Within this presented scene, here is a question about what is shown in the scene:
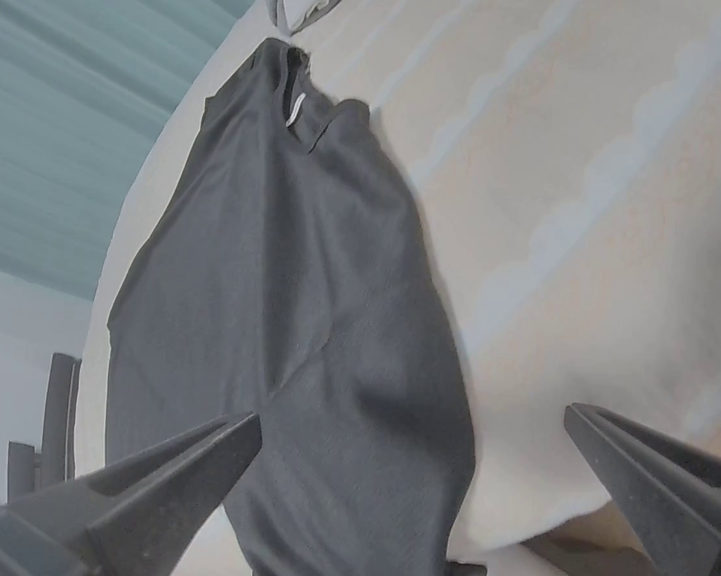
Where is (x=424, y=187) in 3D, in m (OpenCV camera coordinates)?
(0.029, -0.046, 0.148)

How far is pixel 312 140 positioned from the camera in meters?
0.224

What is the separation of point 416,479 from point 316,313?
0.090 meters

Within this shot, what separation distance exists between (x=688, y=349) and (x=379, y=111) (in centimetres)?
19.6

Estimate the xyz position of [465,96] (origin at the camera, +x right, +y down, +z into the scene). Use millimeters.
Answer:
(51, -94, 143)

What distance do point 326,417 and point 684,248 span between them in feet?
0.476

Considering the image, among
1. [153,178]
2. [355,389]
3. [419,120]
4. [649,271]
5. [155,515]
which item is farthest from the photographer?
[153,178]

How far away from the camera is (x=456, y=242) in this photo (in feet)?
0.421

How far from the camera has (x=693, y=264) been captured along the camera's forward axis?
0.222 feet

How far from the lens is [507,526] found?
99 millimetres

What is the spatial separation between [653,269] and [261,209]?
0.231 metres

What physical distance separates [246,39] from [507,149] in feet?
2.569

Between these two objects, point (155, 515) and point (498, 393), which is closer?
point (155, 515)

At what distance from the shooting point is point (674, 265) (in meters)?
0.072

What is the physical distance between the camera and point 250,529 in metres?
0.162

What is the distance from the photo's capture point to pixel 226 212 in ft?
0.965

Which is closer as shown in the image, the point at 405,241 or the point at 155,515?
the point at 155,515

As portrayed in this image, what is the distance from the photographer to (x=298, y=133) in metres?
0.241

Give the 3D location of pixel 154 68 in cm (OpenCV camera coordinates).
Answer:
(-100.2, -98.3, 124.6)

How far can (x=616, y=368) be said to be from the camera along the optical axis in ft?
0.265

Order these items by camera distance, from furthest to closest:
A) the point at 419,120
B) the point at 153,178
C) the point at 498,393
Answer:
1. the point at 153,178
2. the point at 419,120
3. the point at 498,393

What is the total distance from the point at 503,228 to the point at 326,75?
23.2 centimetres

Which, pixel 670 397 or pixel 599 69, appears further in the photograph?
pixel 599 69
